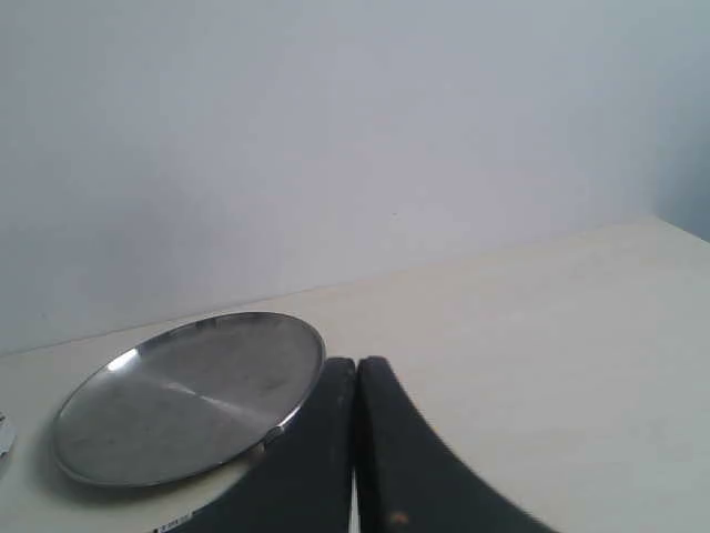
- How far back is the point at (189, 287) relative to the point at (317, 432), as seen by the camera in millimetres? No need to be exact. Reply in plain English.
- Estimated 618 millimetres.
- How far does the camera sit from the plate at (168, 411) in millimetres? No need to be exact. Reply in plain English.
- Looks like 520 millimetres.
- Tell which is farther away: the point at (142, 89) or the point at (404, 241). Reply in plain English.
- The point at (404, 241).
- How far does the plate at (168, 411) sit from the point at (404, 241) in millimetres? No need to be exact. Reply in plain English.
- Estimated: 343 millimetres.
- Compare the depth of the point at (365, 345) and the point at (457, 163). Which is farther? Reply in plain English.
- The point at (457, 163) sits farther back.
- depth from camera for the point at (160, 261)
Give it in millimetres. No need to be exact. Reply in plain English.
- Around 684 millimetres.
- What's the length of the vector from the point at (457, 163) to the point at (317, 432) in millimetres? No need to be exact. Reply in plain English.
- Looks like 608 millimetres.
